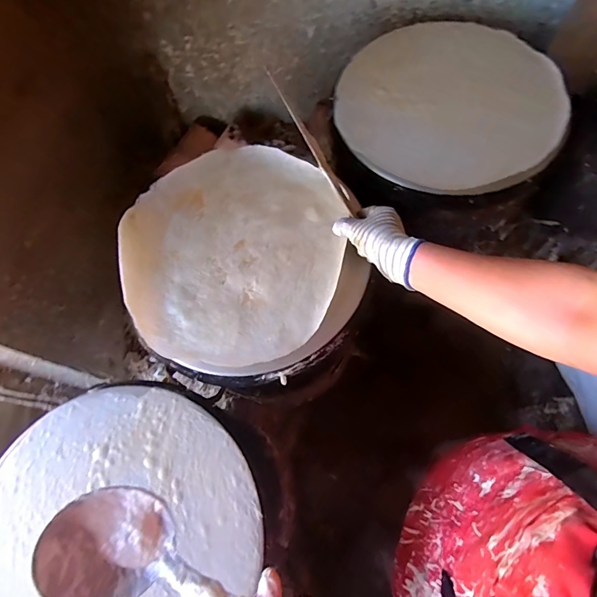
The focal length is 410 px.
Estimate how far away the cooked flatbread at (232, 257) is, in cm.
60.5
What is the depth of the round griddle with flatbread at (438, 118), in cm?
66.8
